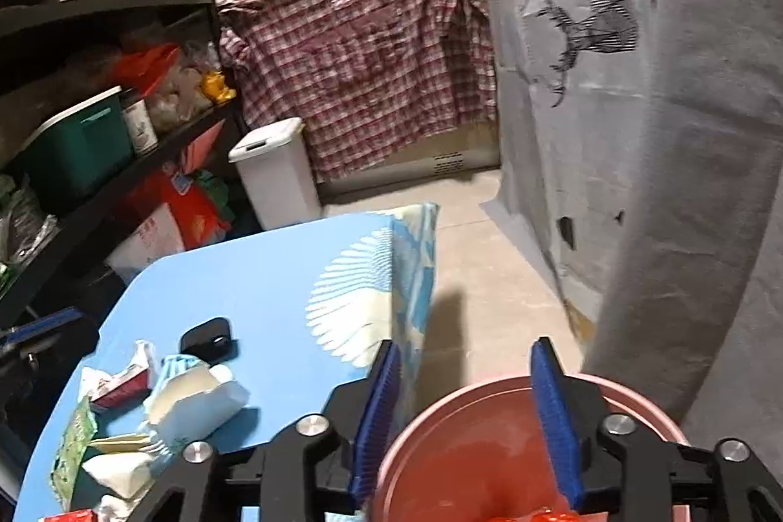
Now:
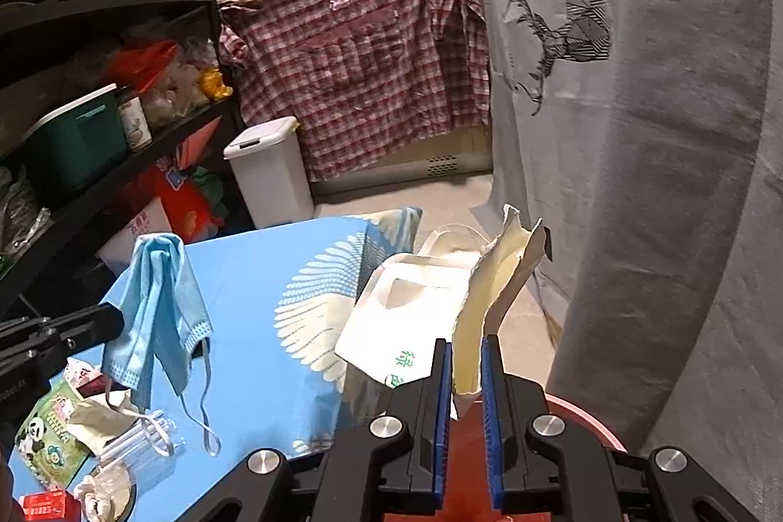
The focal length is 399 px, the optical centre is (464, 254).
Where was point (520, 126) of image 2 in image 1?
[539, 118]
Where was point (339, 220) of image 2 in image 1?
[359, 216]
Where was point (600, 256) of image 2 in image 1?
[640, 239]
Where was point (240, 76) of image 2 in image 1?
[242, 78]
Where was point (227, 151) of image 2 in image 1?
[233, 154]
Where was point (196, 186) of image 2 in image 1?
[202, 190]
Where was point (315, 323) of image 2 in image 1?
[351, 319]
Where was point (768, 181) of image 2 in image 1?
out of view
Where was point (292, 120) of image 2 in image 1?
[297, 121]
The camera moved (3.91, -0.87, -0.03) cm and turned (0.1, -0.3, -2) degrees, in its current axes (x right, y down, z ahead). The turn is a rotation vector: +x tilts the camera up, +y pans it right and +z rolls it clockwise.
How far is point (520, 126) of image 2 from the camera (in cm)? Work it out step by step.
Match in image 1: (539, 118)
Lens distortion: too large to triangulate
Depth by eye ≈ 57.6 cm
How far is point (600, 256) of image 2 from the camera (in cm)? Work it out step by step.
Match in image 1: (640, 239)
Lens distortion: too large to triangulate
Depth by eye ≈ 30.9 cm
